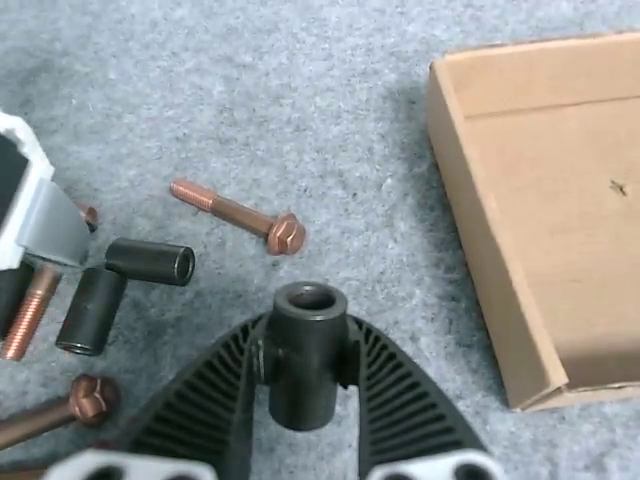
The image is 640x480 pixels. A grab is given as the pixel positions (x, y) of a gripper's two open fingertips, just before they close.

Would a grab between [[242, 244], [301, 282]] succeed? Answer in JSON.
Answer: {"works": false, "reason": "slips"}

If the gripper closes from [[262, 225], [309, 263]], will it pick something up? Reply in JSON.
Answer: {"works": true}

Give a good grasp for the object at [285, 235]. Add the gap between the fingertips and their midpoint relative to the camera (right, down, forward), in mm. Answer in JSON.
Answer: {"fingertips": [[259, 224], [318, 260]], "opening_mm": 34, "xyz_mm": [-20, 1, 205]}

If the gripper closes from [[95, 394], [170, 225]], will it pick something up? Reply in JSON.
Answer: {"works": false, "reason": "blocked"}

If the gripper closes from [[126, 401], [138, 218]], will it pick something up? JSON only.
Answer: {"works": false, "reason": "blocked"}

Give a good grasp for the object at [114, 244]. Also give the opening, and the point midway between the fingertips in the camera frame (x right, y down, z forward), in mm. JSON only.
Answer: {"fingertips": [[48, 378], [205, 233]], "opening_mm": 85, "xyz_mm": [-86, 26, 194]}

